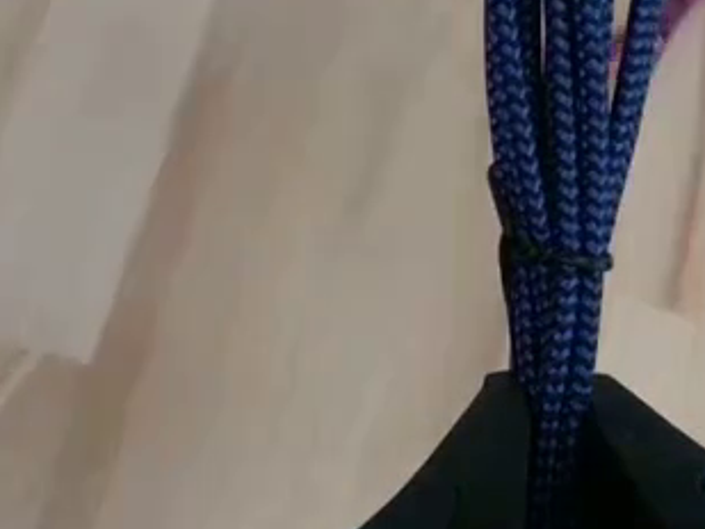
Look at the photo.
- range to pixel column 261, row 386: 10.3 inches
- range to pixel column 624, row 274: 12.0 inches
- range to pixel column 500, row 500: 2.6 inches
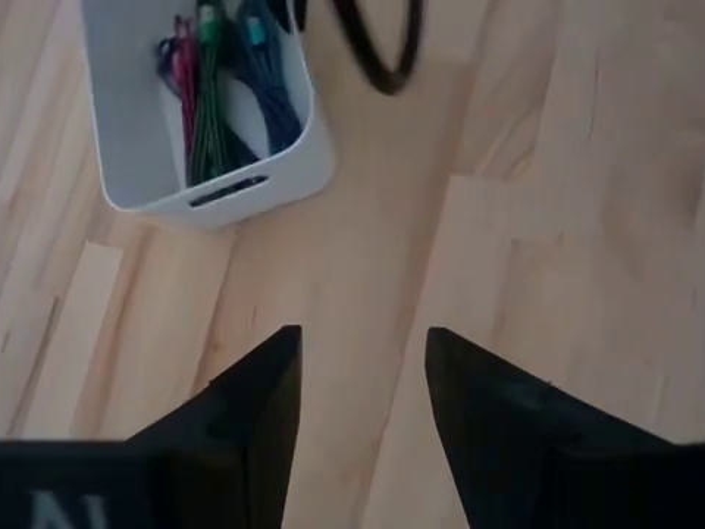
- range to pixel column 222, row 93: 14.2 inches
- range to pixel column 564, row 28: 12.6 inches
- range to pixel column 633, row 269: 11.3 inches
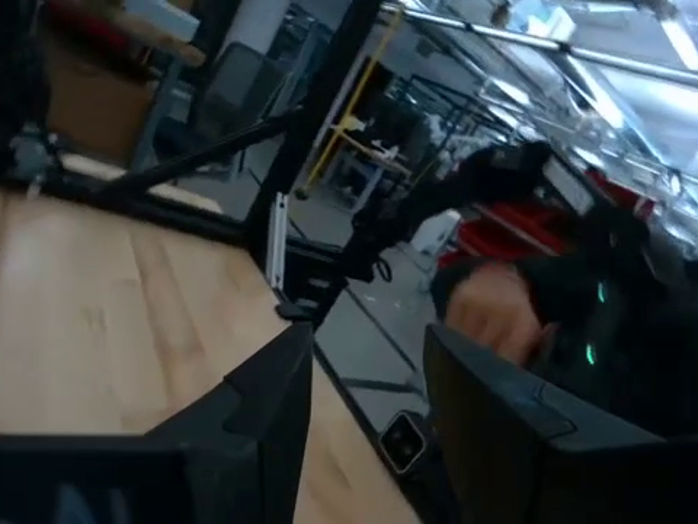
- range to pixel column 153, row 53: 82.8 inches
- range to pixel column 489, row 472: 3.0 inches
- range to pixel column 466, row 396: 3.3 inches
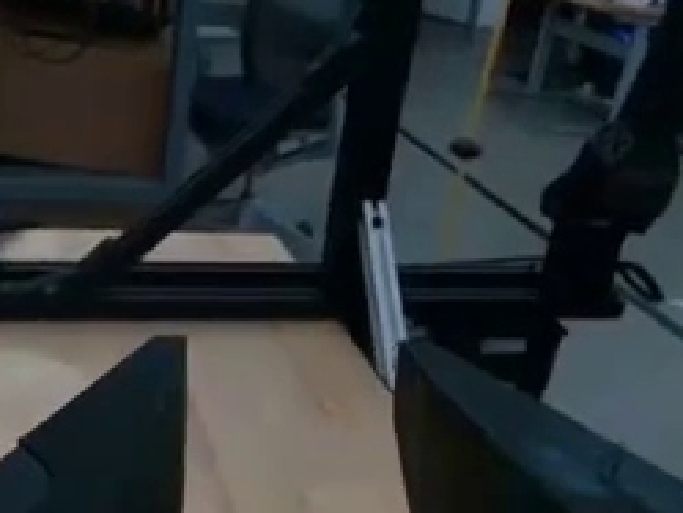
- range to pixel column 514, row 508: 3.1 inches
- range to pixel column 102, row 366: 24.9 inches
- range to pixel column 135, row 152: 95.8 inches
